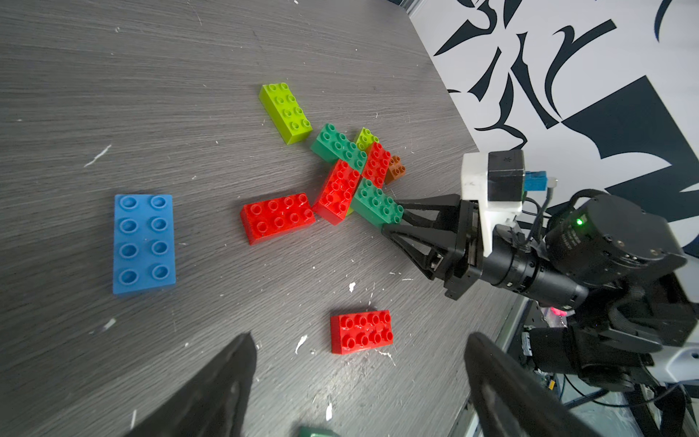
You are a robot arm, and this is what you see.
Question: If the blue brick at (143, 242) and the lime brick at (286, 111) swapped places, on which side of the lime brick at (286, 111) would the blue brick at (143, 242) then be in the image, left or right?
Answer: right

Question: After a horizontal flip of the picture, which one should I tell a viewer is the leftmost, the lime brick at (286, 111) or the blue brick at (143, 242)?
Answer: the lime brick

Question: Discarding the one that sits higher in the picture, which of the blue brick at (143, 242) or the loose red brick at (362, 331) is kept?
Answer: the loose red brick

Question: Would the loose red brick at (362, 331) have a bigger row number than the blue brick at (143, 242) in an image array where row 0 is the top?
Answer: yes

